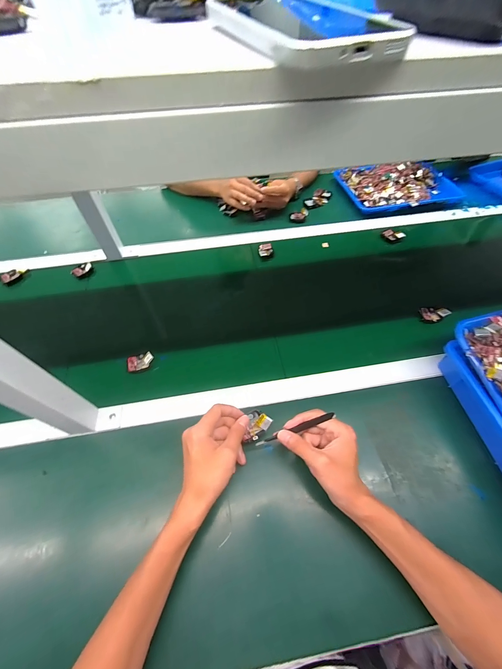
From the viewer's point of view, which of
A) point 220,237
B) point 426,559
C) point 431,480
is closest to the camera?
point 426,559

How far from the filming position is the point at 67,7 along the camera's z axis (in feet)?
0.735

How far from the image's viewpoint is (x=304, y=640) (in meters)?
0.309

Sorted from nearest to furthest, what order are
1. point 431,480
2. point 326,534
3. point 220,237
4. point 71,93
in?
point 71,93
point 326,534
point 431,480
point 220,237

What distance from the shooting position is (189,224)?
0.811m

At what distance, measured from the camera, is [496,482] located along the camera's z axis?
404 mm

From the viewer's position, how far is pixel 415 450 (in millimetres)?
429

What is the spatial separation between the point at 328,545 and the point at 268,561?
81 mm

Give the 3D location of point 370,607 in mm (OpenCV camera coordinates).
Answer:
(140, 320, 316)

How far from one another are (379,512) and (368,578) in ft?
0.278

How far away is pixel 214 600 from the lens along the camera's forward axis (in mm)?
332

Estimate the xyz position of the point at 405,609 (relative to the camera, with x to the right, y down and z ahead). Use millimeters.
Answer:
(181, 321, 315)

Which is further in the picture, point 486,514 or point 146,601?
point 486,514

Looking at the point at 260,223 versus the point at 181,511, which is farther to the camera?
the point at 260,223

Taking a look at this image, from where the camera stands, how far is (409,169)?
32.82 inches

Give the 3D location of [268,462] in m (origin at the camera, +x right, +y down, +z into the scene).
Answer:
(0.027, 0.195, 0.413)

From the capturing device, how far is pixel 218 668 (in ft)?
0.983

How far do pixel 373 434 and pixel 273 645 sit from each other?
0.954 feet

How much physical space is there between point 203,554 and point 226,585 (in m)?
0.043

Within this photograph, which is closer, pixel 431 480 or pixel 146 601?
pixel 146 601

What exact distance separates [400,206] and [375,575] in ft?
2.758

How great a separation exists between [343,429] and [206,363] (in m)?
0.266

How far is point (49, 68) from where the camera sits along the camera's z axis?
0.241 metres
